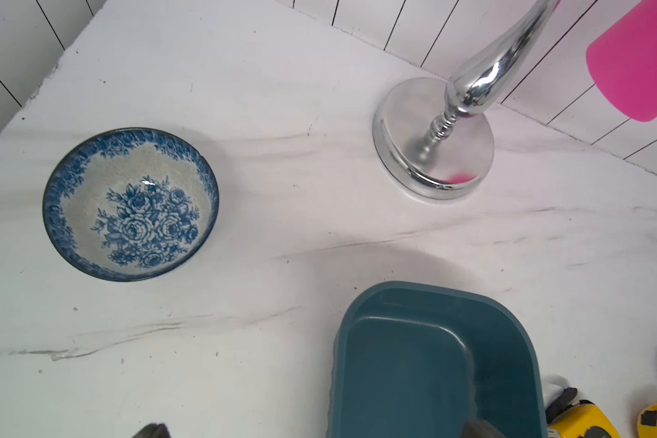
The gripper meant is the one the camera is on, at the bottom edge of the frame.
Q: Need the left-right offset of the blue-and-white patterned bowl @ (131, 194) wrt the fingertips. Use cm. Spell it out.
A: left: sixteen centimetres
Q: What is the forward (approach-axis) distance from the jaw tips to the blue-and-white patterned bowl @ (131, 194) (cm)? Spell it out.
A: twenty-one centimetres
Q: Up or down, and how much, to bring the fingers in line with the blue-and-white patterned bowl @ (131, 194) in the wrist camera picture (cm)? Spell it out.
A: up: one centimetre
